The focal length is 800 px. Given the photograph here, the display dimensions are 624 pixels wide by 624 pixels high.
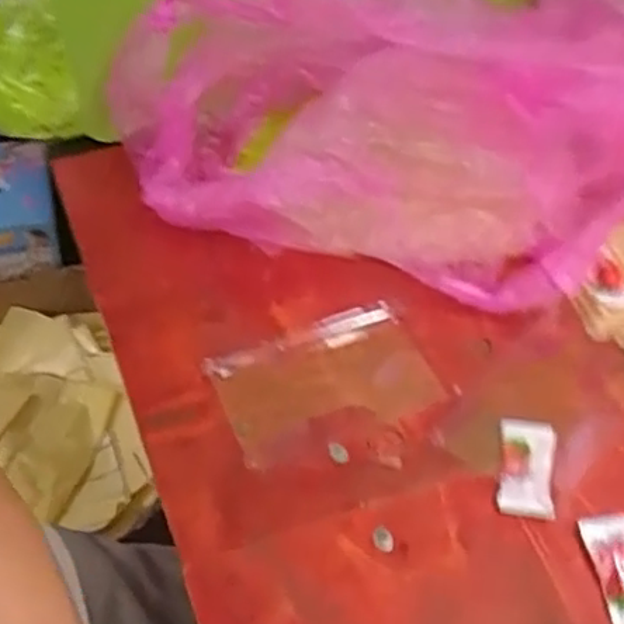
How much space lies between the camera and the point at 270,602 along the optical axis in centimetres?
40.1

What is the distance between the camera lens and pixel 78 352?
1.078 metres

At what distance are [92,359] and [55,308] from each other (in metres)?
0.092

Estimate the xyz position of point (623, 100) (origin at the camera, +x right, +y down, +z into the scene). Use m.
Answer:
(0.200, -0.135, 0.560)

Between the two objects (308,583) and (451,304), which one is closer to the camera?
(308,583)

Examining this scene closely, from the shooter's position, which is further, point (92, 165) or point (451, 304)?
point (92, 165)

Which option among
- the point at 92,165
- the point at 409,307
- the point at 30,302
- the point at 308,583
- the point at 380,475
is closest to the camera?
the point at 308,583

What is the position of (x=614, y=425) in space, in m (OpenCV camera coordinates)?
(0.177, 0.068, 0.487)

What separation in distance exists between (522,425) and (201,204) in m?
0.248

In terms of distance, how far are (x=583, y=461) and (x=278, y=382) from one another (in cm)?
18.1

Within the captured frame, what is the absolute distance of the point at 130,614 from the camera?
1.822ft

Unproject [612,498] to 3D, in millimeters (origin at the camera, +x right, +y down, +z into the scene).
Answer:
(164, 103, 450)

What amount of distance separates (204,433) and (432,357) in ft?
0.504

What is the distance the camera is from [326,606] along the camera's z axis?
0.405 metres

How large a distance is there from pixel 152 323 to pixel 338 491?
16.8cm

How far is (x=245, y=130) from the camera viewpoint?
62.5cm

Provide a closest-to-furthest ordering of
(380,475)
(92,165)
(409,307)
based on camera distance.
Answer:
(380,475) < (409,307) < (92,165)

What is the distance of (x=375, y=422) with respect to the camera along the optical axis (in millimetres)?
481

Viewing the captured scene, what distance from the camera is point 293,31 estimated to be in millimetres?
540

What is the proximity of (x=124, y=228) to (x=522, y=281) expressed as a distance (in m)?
0.274

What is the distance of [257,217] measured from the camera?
0.531 meters

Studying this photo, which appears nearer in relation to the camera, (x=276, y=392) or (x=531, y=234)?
(x=276, y=392)

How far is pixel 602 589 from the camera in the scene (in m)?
0.415
